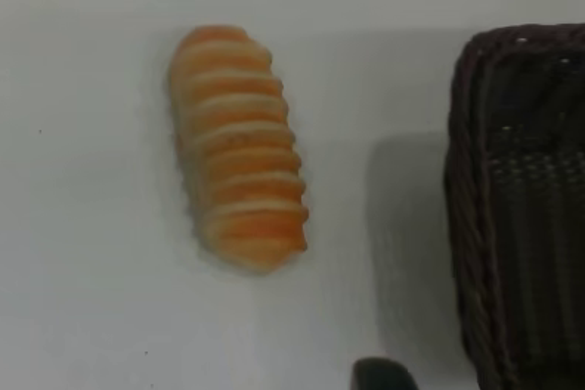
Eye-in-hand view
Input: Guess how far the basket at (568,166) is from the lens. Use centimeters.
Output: 54.6 cm
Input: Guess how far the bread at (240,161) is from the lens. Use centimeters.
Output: 47.9 cm
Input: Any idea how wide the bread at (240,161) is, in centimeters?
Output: 6.3 cm
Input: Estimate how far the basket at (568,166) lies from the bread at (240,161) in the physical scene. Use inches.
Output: 8.2 in
